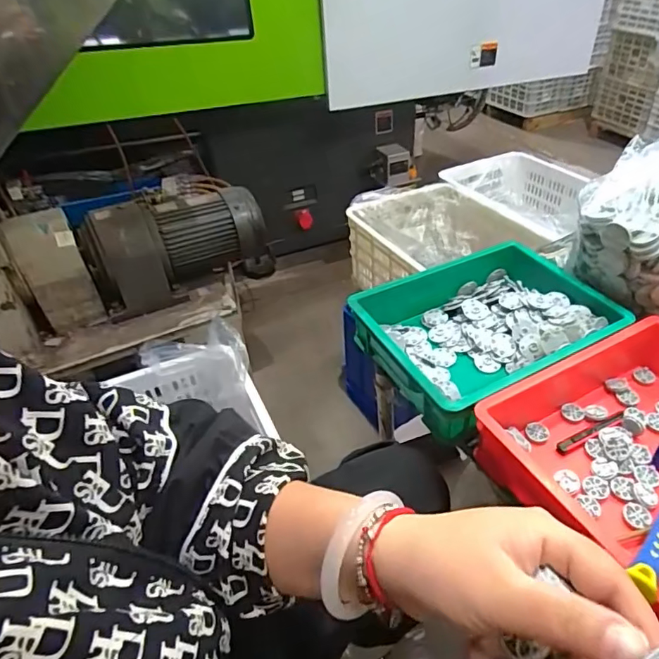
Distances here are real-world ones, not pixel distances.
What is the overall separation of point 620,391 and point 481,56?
1.79m

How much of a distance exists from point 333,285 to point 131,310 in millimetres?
1032

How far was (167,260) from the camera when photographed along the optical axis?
4.645 ft

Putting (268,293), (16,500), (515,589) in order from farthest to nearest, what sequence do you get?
(268,293) > (16,500) > (515,589)

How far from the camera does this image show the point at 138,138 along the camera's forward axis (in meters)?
2.00

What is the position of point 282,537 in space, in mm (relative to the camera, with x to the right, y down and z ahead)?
(-25, 123, 300)

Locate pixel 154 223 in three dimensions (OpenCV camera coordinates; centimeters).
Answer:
(-45.3, -28.9, 138.8)

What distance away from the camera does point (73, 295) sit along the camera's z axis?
1372 millimetres

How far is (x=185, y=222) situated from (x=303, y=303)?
87.0cm

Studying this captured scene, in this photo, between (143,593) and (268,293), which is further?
(268,293)

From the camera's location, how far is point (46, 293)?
135.1cm

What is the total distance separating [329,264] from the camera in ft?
7.68

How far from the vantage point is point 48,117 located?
1537 millimetres

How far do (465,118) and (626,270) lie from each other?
2.14 metres

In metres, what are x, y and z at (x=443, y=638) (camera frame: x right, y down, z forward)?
(0.245, 0.642, 1.006)

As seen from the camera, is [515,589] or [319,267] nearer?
[515,589]

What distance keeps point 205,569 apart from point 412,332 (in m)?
0.51

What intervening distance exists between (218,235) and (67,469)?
47.19 inches

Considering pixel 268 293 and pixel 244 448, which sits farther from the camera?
pixel 268 293

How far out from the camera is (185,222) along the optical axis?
4.635 ft

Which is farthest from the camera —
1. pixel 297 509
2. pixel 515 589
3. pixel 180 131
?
pixel 180 131

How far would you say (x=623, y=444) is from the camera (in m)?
0.55

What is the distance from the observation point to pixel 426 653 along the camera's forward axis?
1.02m
